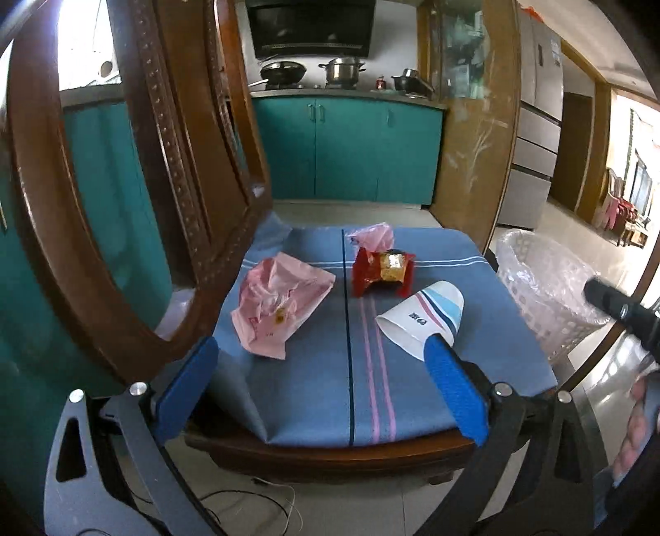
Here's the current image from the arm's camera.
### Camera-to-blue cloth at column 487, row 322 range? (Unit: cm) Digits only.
27.6

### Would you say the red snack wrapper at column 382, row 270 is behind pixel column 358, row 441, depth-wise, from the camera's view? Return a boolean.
True

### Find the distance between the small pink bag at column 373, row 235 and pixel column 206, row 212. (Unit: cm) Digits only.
22.2

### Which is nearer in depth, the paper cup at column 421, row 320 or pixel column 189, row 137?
pixel column 189, row 137

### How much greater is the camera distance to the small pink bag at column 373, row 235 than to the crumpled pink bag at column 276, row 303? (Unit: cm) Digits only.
7.6

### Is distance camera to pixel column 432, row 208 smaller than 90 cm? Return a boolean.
False

